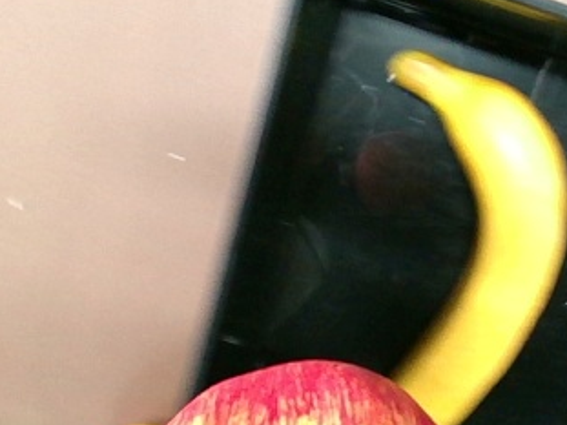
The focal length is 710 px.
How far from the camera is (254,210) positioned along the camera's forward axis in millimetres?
262

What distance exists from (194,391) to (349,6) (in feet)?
0.59

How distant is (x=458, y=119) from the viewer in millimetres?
298

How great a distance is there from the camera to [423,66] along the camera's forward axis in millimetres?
304

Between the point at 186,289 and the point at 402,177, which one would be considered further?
the point at 186,289

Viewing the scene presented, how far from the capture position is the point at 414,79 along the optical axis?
30.8 cm

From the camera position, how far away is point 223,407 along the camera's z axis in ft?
0.42

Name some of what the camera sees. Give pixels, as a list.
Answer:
- box (283,176)

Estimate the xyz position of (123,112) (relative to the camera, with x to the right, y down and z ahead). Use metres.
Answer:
(-0.076, -0.047, 0.353)

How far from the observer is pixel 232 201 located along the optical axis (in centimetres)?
35.3

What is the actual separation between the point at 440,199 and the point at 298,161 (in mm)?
70

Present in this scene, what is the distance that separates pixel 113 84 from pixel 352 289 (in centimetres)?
15.1

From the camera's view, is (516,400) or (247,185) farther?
(516,400)

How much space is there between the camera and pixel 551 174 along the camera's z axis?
0.29m

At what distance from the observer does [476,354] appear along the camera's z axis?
306mm

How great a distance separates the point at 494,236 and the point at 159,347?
0.19m

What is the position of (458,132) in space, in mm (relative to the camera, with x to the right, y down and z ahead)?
(75, -34, 300)

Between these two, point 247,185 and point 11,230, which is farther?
point 11,230
